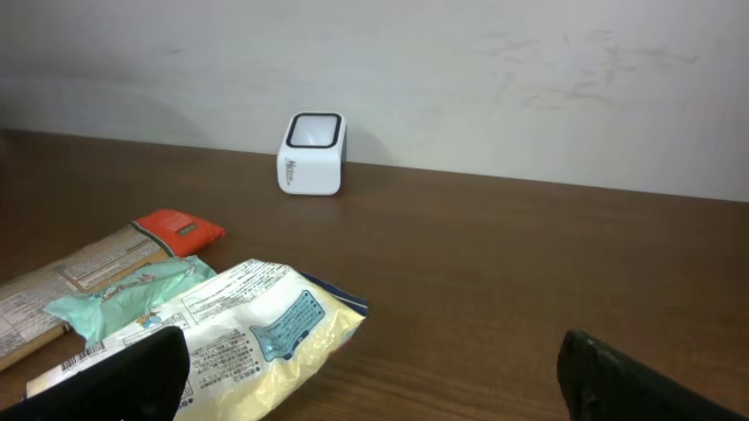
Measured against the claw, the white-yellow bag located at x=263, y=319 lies left.
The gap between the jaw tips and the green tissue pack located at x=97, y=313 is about 28.7 cm.
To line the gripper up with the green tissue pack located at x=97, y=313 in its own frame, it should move 21.0 cm left and 12.1 cm down.
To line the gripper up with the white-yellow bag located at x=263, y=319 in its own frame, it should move 8.5 cm left and 13.0 cm down.
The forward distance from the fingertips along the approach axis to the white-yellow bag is 16.0 cm.
